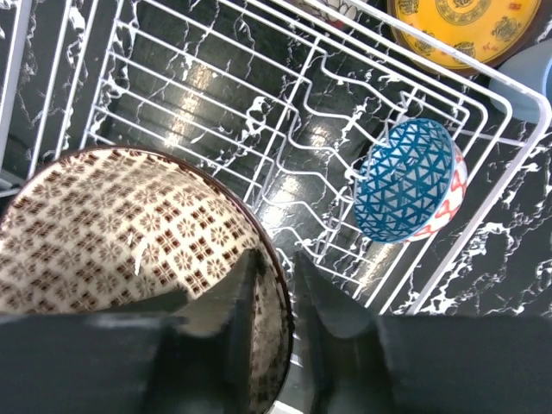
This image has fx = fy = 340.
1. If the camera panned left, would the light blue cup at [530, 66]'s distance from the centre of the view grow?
yes
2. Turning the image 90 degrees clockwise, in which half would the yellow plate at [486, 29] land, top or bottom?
bottom
